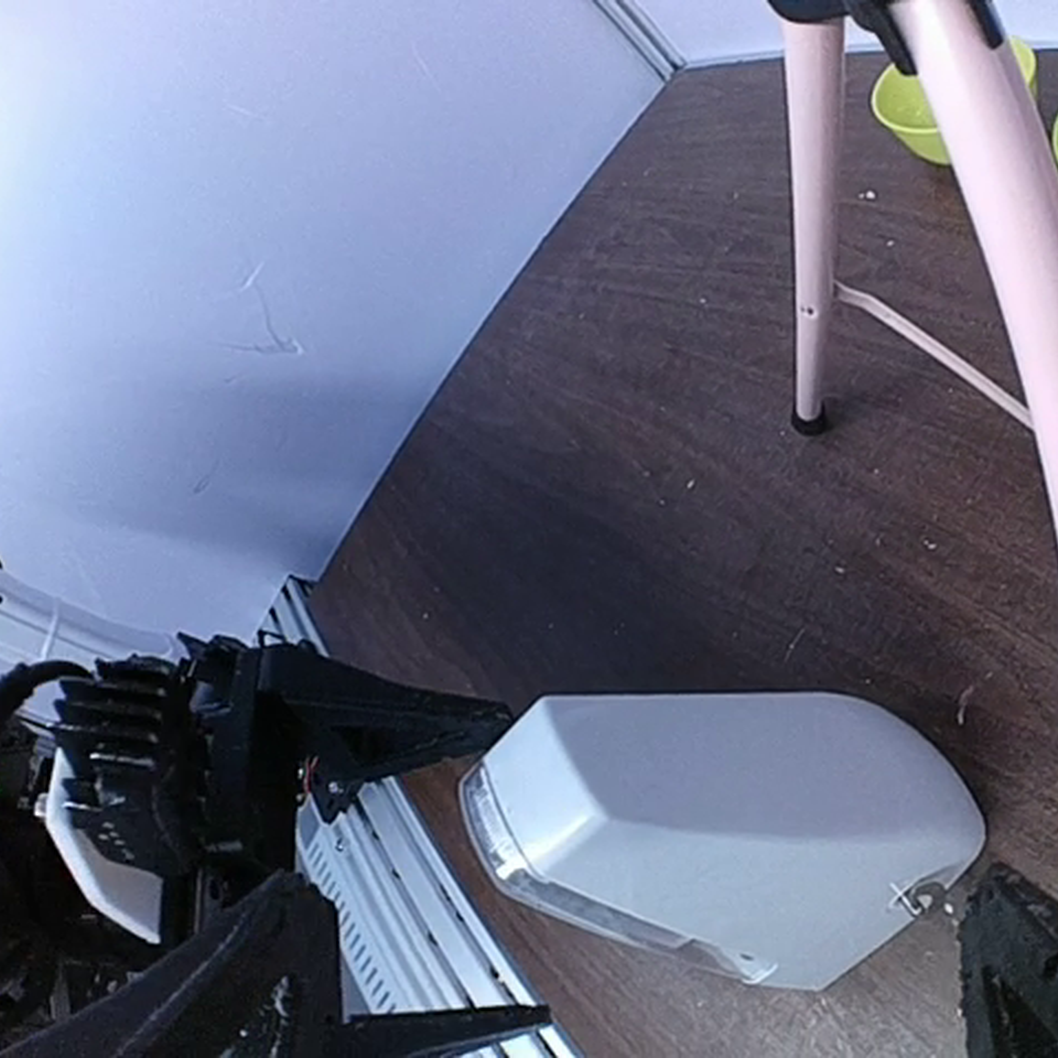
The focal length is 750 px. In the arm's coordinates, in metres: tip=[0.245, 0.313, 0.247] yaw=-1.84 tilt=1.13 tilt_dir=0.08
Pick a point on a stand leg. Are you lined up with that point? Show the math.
Stand leg: pixel (812, 42)
Spot straight below the gripper: (991, 921)
Offset right in the image ≈ 0.064 m (as if seen from straight overhead; perspective puts the point's pixel left of the landing spot)
Offset up in the image ≈ 0.151 m
Image right, in the arm's axes = (cos(yaw), sin(yaw)) = (cos(-1.84), sin(-1.84)) = (-0.266, -0.964)
Image up, in the arm's axes = (-sin(yaw), cos(yaw)) = (0.964, -0.266)
Move = offset right × image right + offset up × image up = 0.064 × (-0.266, -0.964) + 0.151 × (0.964, -0.266) = (0.129, -0.102) m
Target = tip + move = (0.245, 0.313) + (0.129, -0.102) = (0.374, 0.211) m
Distance to move = √(0.129² + (-0.102)²) = 0.164 m
Lined up (within 0.02 m)? 0.164 ≥ 0.02, so no
